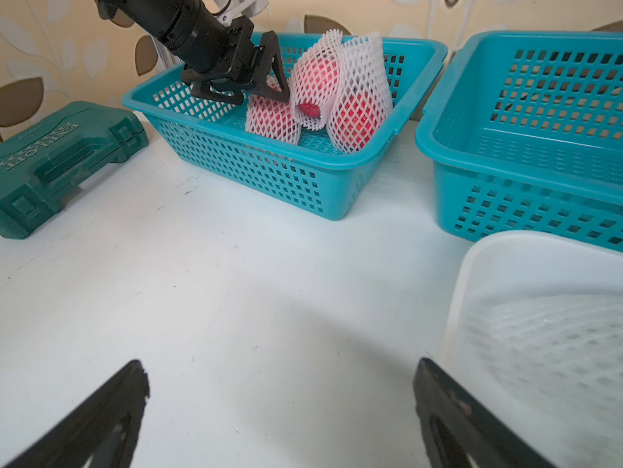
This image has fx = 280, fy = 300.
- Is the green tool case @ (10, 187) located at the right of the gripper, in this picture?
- no
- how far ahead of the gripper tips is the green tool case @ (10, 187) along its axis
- approx. 10.8 inches
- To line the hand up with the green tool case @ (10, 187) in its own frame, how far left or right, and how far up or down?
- left: 13.8 inches, then down: 1.5 inches
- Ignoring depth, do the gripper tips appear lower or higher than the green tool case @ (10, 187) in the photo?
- lower
